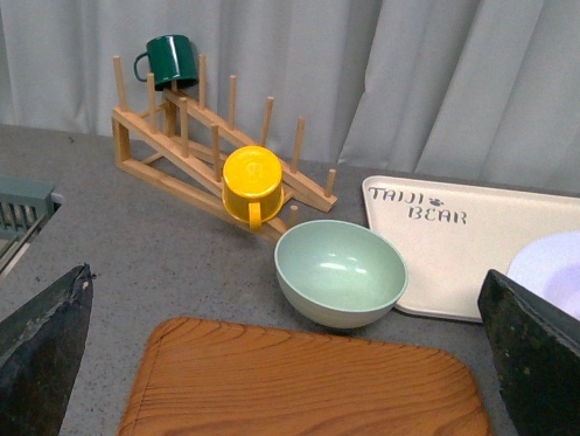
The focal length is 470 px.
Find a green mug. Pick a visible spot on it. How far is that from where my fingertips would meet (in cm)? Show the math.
Where the fingertips would meet: pixel (286, 283), depth: about 10.2 cm
Green mug: pixel (170, 56), depth: about 69.2 cm
Ahead = object depth - fingertip depth = 69.2 - 10.2 = 59.0 cm
Right of the fingertips: about -11.1 cm
Down from the fingertips: about -22.9 cm
Distance = sqrt(ahead^2 + right^2 + down^2) = sqrt(59.0^2 + (-11.1)^2 + (-22.9)^2) = 64.3 cm
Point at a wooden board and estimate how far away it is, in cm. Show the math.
Pixel: (230, 396)
Edge pixels: (131, 395), (479, 395)
Span in the image = 479 - 131 = 348 px
Physical span: about 30.6 cm
Depth = focal length * physical span / span in the image = 470 * 30.6 / 348 = 41.3 cm
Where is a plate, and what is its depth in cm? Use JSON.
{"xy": [564, 268], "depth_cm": 44.1}
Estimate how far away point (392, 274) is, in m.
0.489
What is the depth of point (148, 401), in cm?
38.7
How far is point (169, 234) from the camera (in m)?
0.594
